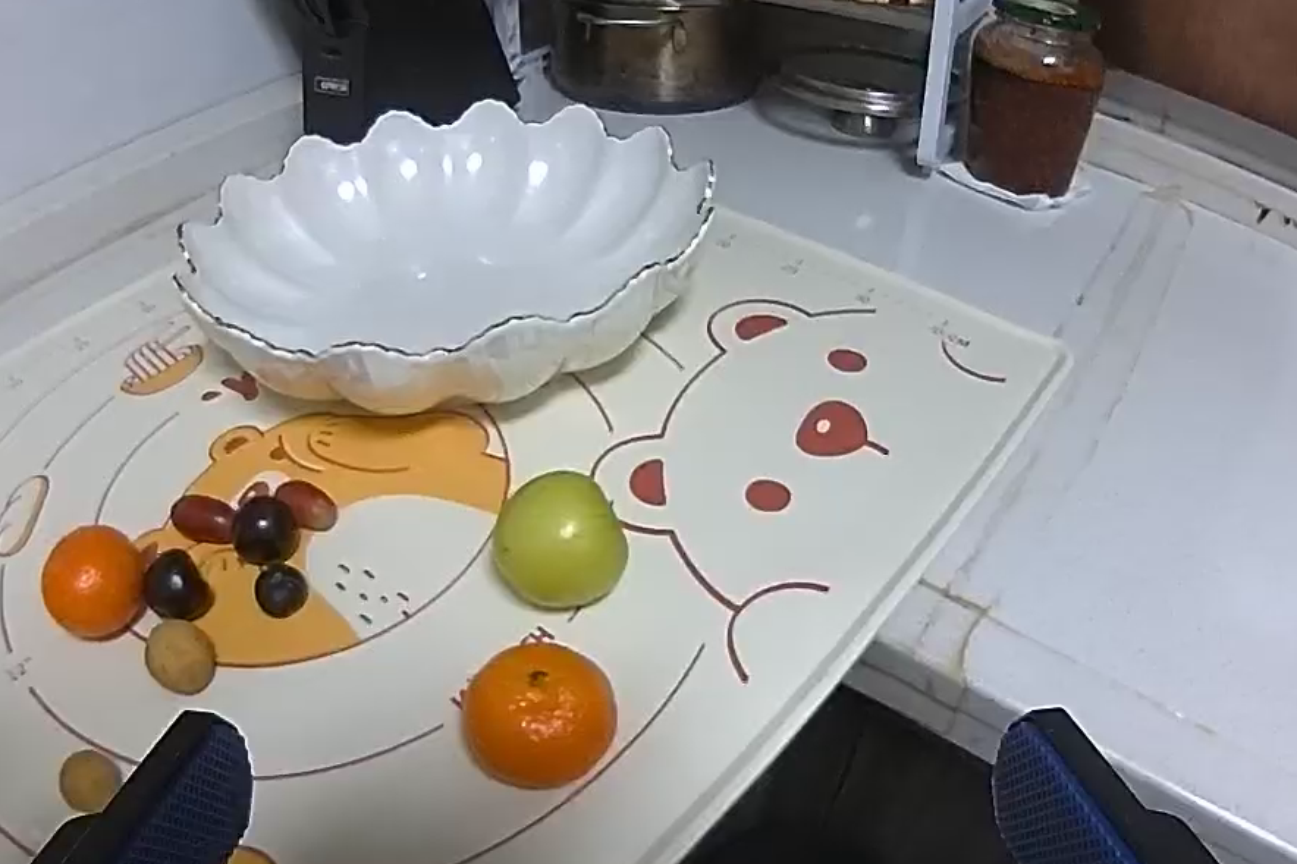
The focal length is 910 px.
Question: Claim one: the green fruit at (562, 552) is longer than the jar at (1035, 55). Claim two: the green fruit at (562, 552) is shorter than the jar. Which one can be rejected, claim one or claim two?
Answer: Claim one

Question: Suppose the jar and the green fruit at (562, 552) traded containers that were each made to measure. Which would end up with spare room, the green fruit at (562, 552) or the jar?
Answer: The green fruit

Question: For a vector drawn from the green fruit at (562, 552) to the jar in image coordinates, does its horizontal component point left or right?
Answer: Right

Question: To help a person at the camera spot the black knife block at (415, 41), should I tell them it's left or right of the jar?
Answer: Left

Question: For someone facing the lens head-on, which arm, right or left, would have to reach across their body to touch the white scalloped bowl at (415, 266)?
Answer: Left

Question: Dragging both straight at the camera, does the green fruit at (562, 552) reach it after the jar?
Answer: No

